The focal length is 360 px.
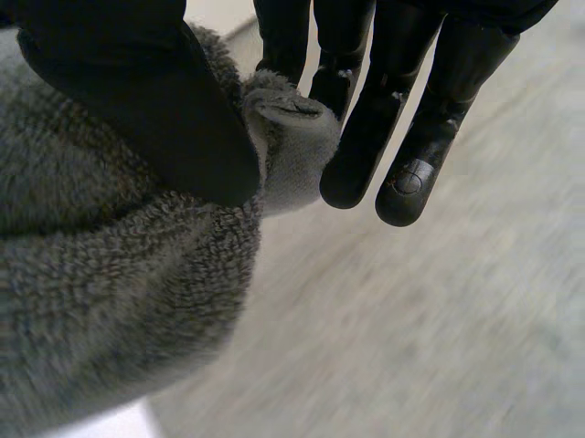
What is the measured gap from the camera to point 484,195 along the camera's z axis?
0.61 meters

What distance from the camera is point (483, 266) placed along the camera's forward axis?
56.5cm

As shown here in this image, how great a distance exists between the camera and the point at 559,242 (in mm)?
556

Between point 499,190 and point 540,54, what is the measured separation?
306mm

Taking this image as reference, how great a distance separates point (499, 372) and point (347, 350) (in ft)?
0.71

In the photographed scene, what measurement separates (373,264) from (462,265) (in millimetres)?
140

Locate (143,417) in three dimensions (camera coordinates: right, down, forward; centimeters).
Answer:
(-23.0, 31.8, 56.2)

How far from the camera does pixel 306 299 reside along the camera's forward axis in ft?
1.98

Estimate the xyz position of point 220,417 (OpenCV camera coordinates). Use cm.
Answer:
(-10.8, 31.9, 56.6)

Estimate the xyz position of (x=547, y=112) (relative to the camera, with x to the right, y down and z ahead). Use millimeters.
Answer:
(463, -185, 638)

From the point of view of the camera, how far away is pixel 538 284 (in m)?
0.54

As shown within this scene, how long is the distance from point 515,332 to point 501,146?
31.7cm

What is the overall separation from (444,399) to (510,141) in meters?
0.45

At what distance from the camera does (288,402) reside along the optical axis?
0.55 meters

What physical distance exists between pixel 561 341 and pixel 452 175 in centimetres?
29.6

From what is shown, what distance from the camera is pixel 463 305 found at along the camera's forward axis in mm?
551

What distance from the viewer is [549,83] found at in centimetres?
65.8

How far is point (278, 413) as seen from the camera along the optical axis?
55.0 centimetres
